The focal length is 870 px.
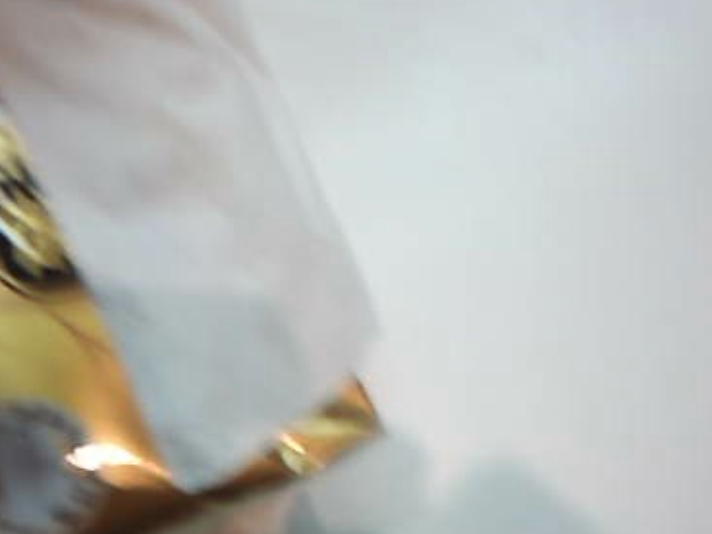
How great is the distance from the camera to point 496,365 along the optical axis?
0.917ft

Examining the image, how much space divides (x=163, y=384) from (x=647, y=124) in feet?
0.89

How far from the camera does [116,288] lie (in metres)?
0.16

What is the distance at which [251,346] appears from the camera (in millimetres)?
173

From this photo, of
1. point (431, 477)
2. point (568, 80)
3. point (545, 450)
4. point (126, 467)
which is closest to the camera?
point (126, 467)

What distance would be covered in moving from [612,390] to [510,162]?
8.7cm

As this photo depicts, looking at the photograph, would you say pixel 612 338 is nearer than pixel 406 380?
No

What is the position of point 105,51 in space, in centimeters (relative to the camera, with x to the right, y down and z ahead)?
(-5.0, -4.3, 17.4)

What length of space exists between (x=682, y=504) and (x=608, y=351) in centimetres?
5.6

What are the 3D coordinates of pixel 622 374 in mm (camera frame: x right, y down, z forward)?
(92, 37, 306)

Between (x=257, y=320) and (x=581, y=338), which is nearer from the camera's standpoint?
(x=257, y=320)

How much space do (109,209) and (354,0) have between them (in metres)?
0.17

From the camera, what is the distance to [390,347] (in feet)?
0.86

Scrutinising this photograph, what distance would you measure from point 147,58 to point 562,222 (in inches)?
7.22

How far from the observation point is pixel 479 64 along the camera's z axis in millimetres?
329

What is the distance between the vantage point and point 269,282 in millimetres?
182

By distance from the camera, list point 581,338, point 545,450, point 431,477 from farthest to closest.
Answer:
1. point 581,338
2. point 545,450
3. point 431,477

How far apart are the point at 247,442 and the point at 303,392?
0.75 inches

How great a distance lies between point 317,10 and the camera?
29.8cm

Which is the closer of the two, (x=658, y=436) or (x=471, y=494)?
(x=471, y=494)

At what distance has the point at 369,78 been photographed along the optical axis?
299 mm

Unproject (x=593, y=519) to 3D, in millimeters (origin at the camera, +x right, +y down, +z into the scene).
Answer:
(74, 79, 275)

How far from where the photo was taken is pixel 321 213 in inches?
8.07
